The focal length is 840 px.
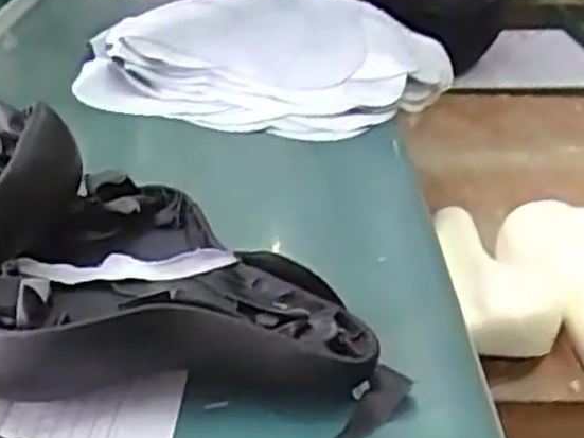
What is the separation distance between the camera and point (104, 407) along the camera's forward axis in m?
0.476

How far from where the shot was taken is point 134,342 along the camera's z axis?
46.6 centimetres

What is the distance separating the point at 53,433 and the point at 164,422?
0.062 meters

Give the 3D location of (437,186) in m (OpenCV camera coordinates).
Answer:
(0.211, -0.048, 1.235)

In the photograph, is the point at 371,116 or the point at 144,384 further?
the point at 371,116

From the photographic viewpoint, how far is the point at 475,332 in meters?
0.815

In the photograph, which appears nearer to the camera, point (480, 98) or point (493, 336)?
point (493, 336)

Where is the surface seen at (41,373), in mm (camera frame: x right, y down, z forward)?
(-134, 83, 452)

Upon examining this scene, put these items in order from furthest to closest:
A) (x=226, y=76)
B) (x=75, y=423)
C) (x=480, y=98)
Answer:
(x=480, y=98)
(x=226, y=76)
(x=75, y=423)

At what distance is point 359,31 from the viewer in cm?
110.3

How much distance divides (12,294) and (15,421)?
0.076 meters

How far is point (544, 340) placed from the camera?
33.73 inches

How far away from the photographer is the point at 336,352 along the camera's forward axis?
475 millimetres

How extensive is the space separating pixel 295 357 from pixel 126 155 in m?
0.475

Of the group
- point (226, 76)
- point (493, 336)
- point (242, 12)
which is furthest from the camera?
point (242, 12)

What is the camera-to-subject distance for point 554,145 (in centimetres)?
137.1

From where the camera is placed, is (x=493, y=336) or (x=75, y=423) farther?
(x=493, y=336)

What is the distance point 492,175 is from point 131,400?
896 mm

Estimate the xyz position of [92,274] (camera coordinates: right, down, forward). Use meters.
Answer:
(-0.123, 0.034, 0.516)

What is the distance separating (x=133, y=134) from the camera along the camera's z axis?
2.916 ft

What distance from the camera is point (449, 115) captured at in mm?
1499

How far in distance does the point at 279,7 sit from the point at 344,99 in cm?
24.9

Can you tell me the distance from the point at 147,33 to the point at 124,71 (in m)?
0.070
